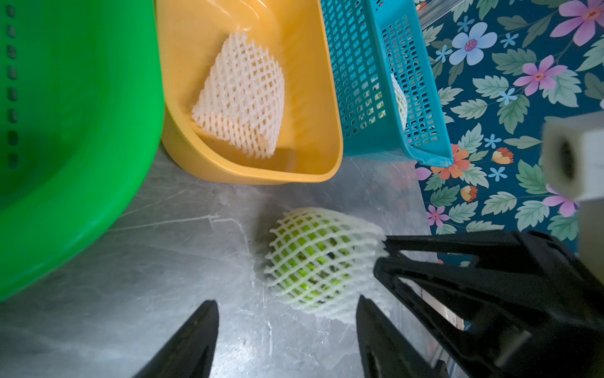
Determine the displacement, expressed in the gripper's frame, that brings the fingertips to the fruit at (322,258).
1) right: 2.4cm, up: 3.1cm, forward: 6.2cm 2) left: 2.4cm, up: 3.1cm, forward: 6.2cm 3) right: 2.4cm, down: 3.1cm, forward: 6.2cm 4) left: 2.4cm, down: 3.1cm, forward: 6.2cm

3

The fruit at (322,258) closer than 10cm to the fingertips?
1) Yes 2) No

1

